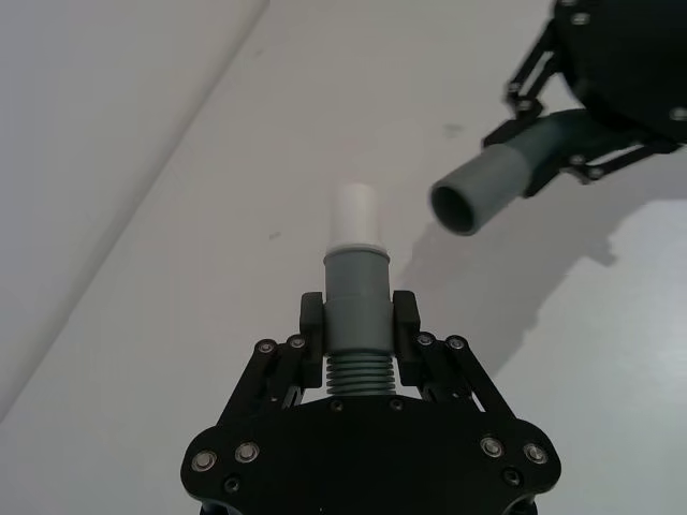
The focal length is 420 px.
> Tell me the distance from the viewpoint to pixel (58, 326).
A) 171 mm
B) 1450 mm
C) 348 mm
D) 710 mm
C
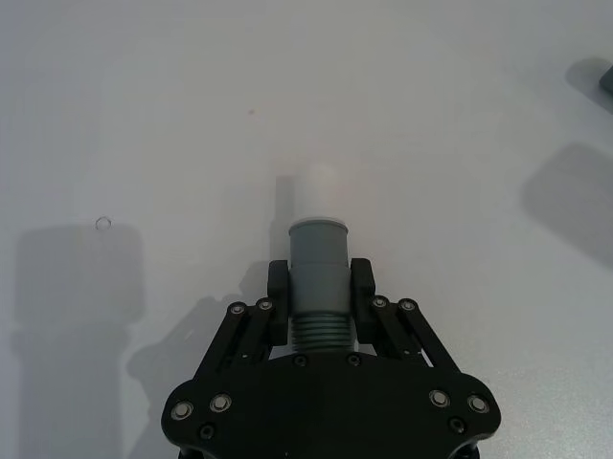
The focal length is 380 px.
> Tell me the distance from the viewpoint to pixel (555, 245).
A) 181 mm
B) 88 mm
A
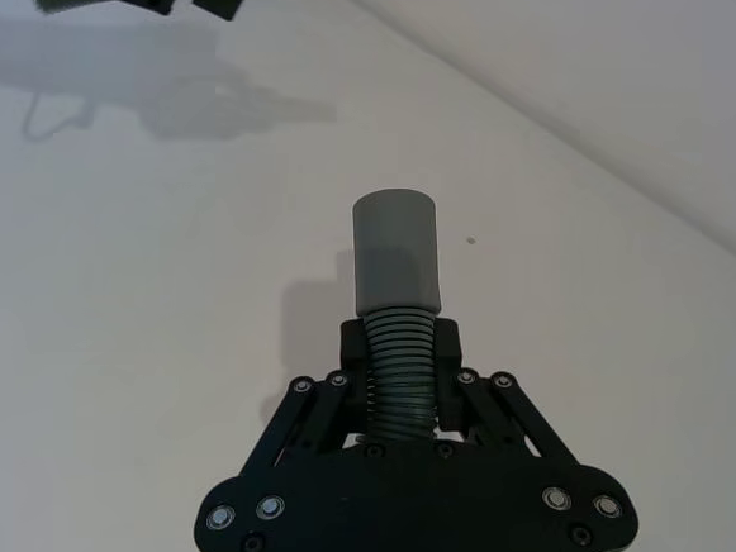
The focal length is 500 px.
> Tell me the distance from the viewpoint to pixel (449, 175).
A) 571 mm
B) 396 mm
B
